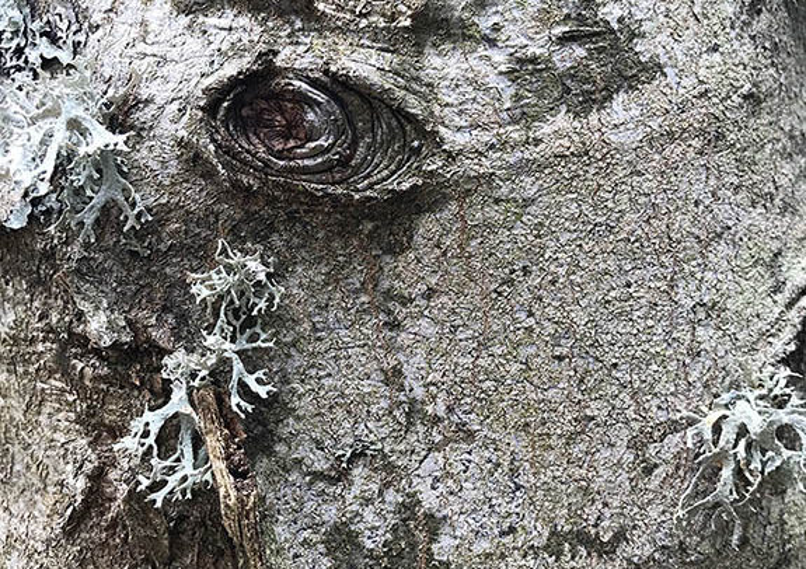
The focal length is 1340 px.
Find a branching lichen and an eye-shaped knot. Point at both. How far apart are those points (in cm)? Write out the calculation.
Branching lichen: pixel (198, 370), depth ~ 34.7 cm
Eye-shaped knot: pixel (314, 133), depth ~ 33.9 cm
Offset in the image plane ~ 6.7 cm
Depth offset = 34.7 - 33.9 = 0.8 cm
Straight-line distance = sqrt(offset in the image plane**2 + depth offset**2) = sqrt(6.7**2 + 0.8**2) = 6.7 cm
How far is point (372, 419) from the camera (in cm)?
34.5
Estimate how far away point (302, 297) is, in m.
0.348
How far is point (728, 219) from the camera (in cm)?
35.3
